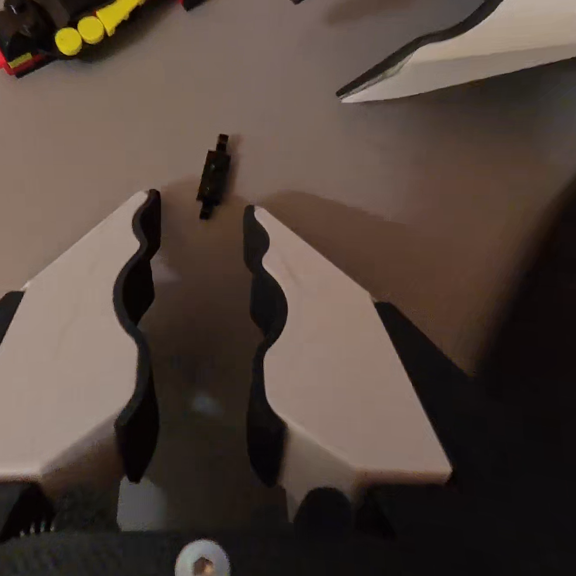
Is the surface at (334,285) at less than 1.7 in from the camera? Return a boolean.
false
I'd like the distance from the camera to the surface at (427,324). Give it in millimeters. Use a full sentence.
Seen from the camera, the surface at (427,324) lies at a depth of 173 mm.
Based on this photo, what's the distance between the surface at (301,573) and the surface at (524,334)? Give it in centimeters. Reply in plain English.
Straight-line distance, the surface at (301,573) to the surface at (524,334): 14 cm.
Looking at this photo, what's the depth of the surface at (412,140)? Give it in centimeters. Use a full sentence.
In camera coordinates, the surface at (412,140) has a depth of 18 cm.
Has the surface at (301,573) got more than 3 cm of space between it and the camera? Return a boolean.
true
